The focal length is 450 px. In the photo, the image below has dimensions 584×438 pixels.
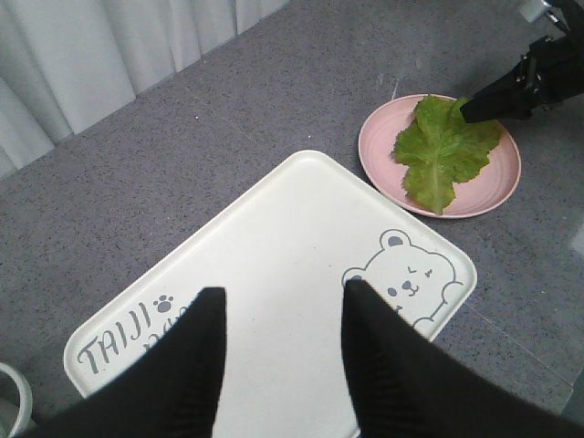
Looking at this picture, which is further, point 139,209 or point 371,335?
point 139,209

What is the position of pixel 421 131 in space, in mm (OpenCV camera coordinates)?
(181, -87, 579)

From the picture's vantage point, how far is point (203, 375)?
8.9cm

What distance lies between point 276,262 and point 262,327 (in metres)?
0.074

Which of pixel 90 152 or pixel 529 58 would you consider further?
pixel 90 152

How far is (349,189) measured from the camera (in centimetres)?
55.5

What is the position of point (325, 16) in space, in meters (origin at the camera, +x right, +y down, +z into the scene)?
(0.078, -0.311, 0.769)

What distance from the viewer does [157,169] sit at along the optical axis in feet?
1.950

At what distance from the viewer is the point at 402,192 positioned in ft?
1.803

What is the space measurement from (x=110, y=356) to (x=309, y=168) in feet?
1.016

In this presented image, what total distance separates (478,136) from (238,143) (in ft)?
1.013

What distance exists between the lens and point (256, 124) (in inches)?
24.94

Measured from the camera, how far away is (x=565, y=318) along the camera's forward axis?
466mm

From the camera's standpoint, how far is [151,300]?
1.587 feet

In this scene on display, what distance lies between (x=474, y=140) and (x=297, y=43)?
327 millimetres

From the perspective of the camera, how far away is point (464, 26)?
0.741 m

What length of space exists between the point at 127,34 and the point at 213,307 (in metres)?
0.600

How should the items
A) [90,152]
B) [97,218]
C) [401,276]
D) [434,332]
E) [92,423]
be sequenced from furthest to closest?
[90,152]
[97,218]
[401,276]
[434,332]
[92,423]

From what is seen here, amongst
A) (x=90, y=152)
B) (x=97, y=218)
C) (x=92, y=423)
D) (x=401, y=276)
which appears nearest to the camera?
(x=92, y=423)

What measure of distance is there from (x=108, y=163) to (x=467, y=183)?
1.516ft

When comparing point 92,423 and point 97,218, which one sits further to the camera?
point 97,218

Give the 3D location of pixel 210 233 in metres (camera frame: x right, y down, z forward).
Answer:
(-0.081, 0.039, 0.528)

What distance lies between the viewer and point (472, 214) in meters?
0.507
